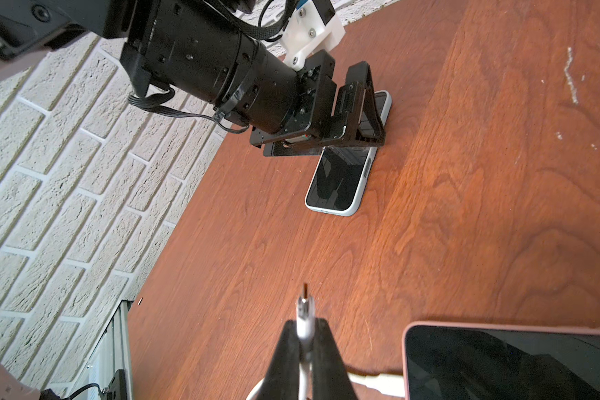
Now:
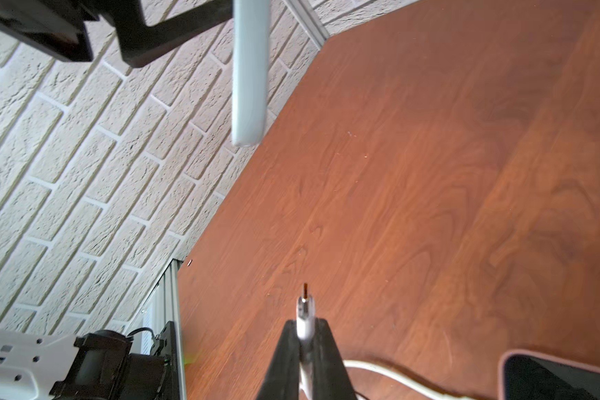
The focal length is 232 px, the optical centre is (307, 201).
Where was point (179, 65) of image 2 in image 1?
[112, 96]
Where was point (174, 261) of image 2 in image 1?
[123, 303]
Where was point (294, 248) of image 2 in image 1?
[241, 267]
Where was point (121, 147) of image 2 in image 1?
[48, 186]
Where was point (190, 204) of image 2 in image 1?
[137, 238]
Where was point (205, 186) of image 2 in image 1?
[153, 217]
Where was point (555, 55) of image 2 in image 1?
[431, 75]
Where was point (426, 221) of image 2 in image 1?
[348, 223]
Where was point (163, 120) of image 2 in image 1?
[98, 153]
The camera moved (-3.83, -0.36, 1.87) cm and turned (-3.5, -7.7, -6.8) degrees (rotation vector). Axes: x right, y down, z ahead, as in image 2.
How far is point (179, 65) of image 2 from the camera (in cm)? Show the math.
Same point in image 1: (112, 96)
Lens distortion: small, but non-square pixels can throw off triangulation
Estimated depth ≈ 53.2 cm
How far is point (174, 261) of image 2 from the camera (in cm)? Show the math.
Same point in image 1: (123, 303)
Lens distortion: small, but non-square pixels can throw off triangulation
Estimated depth ≈ 64.8 cm
